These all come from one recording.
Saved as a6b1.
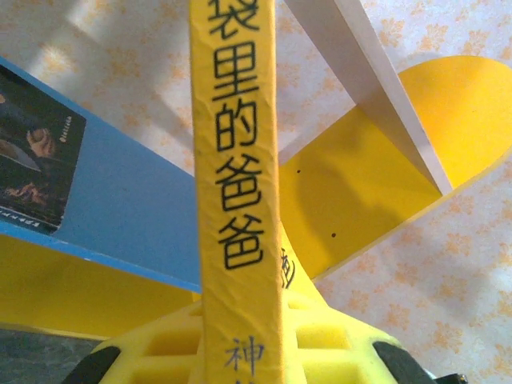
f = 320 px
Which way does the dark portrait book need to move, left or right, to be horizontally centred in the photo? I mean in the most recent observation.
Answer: Right
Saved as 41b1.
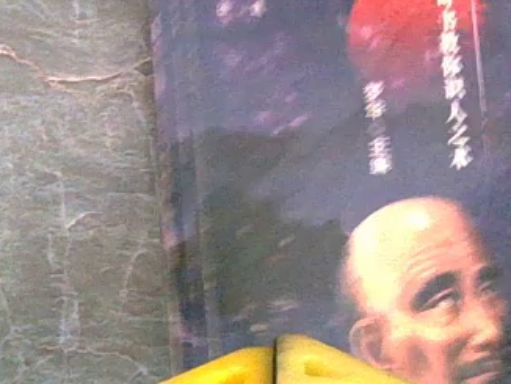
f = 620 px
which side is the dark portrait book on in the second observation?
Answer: Right
